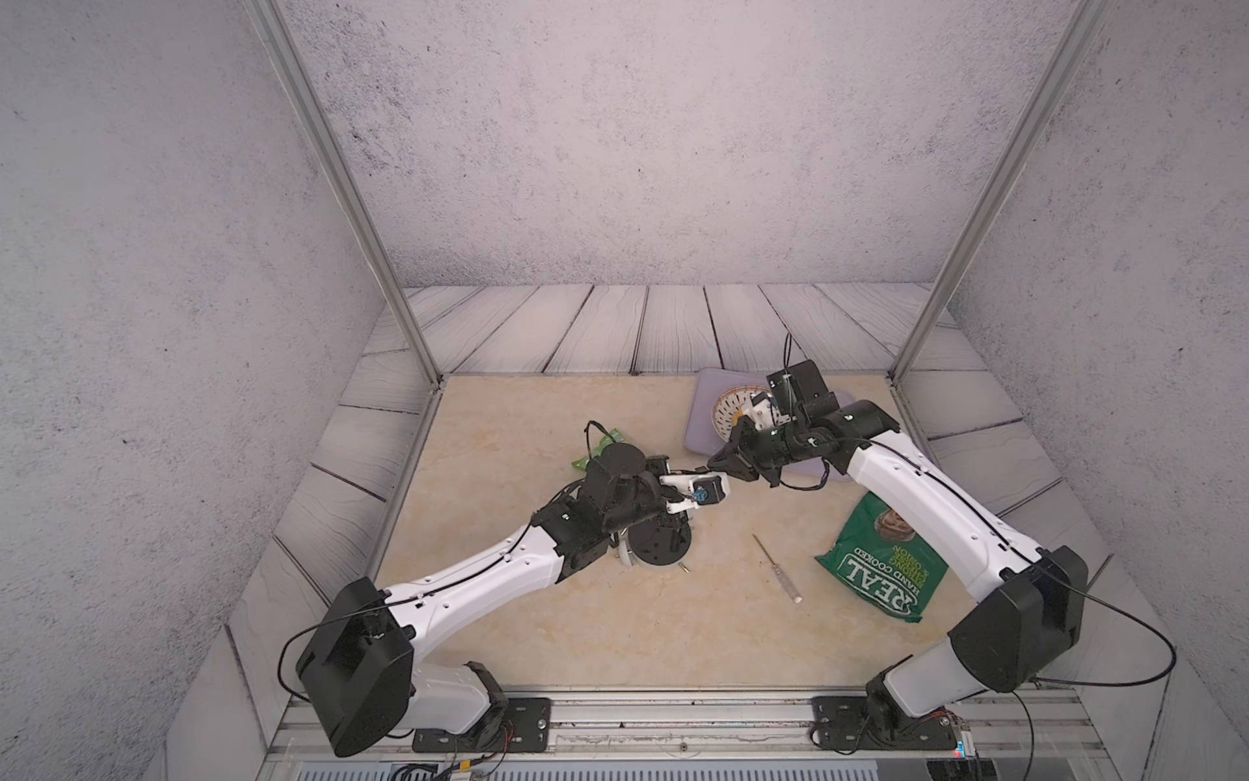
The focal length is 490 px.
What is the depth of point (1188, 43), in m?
0.603
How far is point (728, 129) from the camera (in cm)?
85.0
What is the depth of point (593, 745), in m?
0.736
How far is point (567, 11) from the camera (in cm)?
72.6
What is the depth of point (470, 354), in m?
1.232
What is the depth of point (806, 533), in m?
0.959
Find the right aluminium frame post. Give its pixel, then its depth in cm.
(1090, 13), 70.6 cm
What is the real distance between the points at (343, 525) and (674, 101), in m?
0.948
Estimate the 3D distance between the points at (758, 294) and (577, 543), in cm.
75.2
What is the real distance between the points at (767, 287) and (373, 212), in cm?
81.7
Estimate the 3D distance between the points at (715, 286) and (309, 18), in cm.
80.6
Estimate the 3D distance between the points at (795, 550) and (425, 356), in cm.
95.2
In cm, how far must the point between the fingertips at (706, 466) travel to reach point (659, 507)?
14.4
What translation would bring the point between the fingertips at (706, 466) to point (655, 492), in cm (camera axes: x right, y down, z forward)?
-8.5, 2.2, -11.5
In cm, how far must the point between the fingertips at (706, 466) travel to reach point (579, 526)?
26.2
